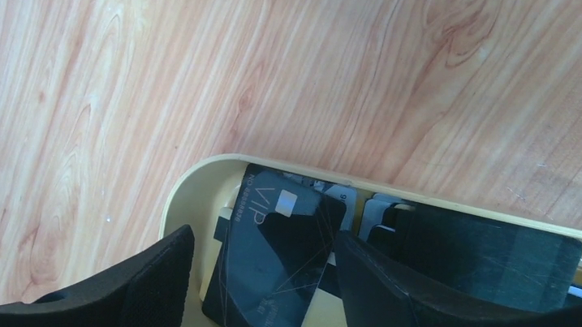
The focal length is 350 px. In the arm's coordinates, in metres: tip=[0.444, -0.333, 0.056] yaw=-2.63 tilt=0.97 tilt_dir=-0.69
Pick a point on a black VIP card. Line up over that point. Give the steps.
Black VIP card: pixel (286, 217)
Going straight down, the gripper lands at: (280, 231)
Gap right in the image ≈ 0.003 m
Gap up in the image ≈ 0.006 m
Image right, in the arm's axes = (cos(yaw), sin(yaw)) = (cos(-2.63), sin(-2.63)) = (-0.872, -0.490)
Image up, in the arm's axes = (-sin(yaw), cos(yaw)) = (0.490, -0.872)
Move = gap right · image right + gap up · image up = 0.003 · (-0.872, -0.490) + 0.006 · (0.490, -0.872) = (0.000, -0.007) m
New position = tip + move = (0.444, -0.333) + (0.000, -0.007) = (0.444, -0.340) m
Length of the move = √(0.000² + (-0.007)²) = 0.007 m
Lined up before the move (within 0.02 m)? 0.007 < 0.02, so yes
